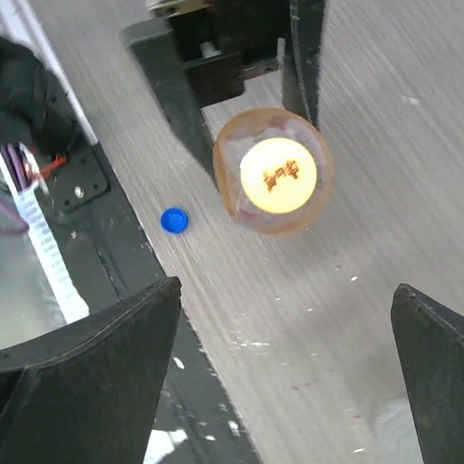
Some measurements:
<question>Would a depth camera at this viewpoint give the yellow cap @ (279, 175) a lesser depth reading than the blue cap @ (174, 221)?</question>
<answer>Yes.</answer>
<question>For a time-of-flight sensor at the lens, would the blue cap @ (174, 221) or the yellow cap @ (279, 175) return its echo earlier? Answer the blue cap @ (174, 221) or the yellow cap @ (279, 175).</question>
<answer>The yellow cap.</answer>
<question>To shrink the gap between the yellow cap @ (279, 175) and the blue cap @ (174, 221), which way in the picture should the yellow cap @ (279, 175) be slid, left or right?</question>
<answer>Left.</answer>
